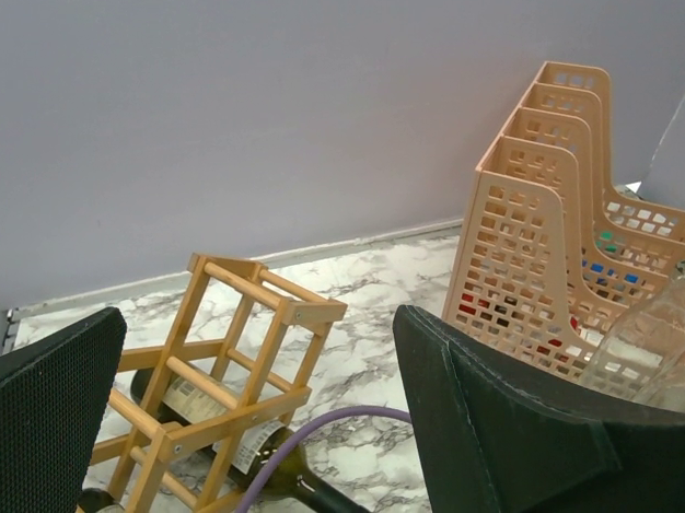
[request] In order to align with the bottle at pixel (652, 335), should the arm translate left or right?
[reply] right
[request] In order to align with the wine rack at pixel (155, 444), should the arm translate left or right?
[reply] left
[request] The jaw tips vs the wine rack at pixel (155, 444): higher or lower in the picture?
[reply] Higher.
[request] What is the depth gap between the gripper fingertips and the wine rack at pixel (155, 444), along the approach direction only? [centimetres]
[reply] 3.5
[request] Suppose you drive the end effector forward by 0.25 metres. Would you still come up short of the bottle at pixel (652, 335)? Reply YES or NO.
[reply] NO.
